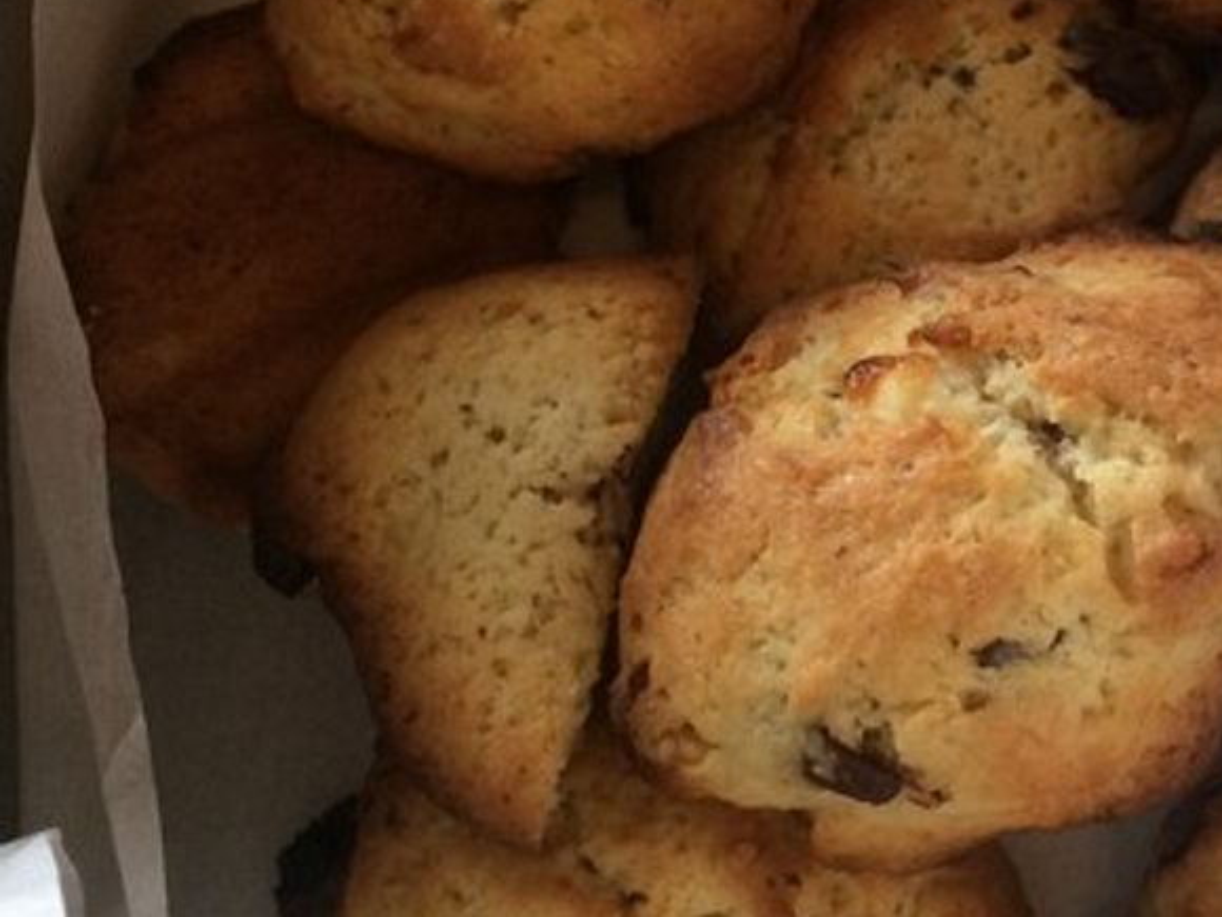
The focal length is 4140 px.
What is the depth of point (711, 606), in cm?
37.9
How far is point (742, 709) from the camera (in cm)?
37.8
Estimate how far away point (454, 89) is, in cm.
40.6
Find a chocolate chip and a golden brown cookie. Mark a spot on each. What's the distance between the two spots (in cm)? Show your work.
Chocolate chip: at (1124, 68), depth ~ 41.8 cm
Golden brown cookie: at (982, 540), depth ~ 37.0 cm
Gap in the image plane ~ 4.6 cm
Depth gap = 41.8 - 37.0 = 4.8 cm
Straight-line distance = sqrt(gap in the image plane**2 + depth gap**2) = sqrt(4.6**2 + 4.8**2) = 6.6 cm
